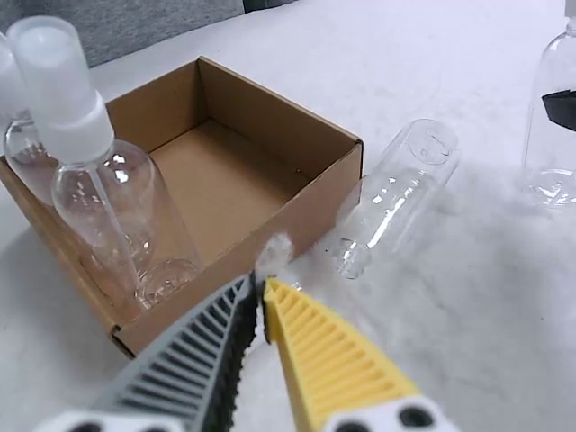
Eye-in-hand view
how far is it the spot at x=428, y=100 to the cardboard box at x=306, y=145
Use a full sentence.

Measured point to point, the spot at x=428, y=100 and the cardboard box at x=306, y=145 are 14.9 centimetres apart.

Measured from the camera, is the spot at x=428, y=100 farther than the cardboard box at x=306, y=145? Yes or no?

Yes.

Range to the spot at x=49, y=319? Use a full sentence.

The spot at x=49, y=319 lies at roughly 25.7 centimetres from the camera.

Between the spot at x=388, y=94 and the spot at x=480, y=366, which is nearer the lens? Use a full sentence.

Checking the spot at x=480, y=366 against the spot at x=388, y=94, the one with less depth is the spot at x=480, y=366.

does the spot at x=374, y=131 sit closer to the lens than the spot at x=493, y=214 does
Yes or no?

No.

